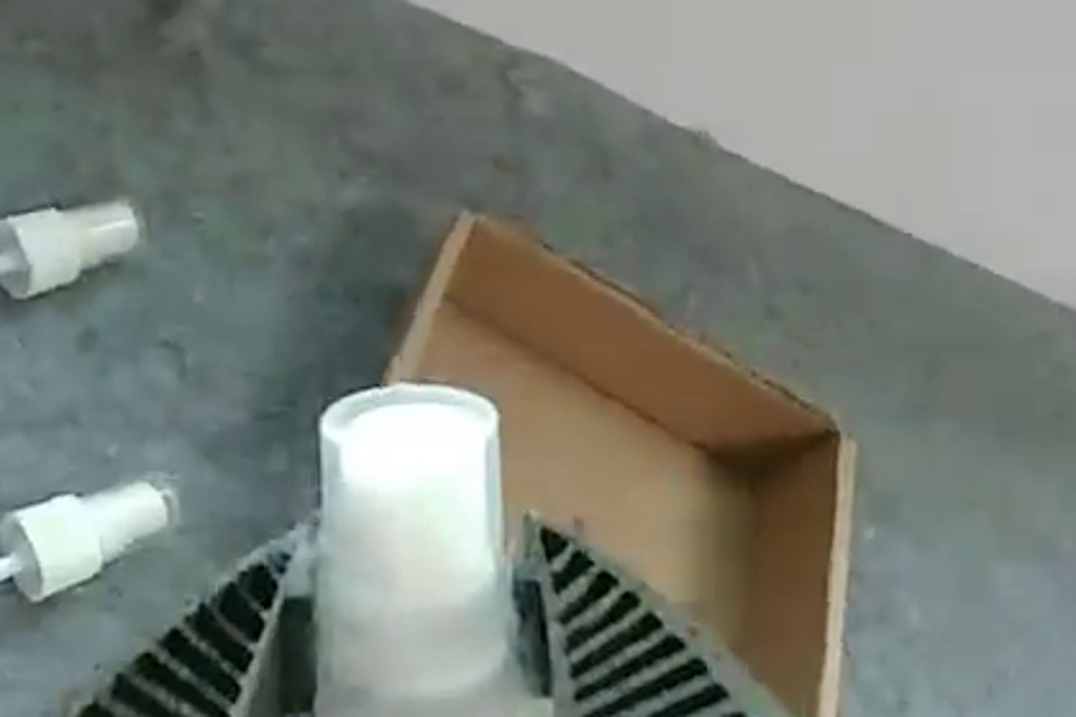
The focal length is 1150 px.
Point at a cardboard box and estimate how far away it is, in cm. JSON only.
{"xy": [700, 475], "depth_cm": 40.6}
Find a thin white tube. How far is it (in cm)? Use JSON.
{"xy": [1, 569], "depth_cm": 27.7}
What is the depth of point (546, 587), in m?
0.12
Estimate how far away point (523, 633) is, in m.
0.13
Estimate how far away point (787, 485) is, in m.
0.40
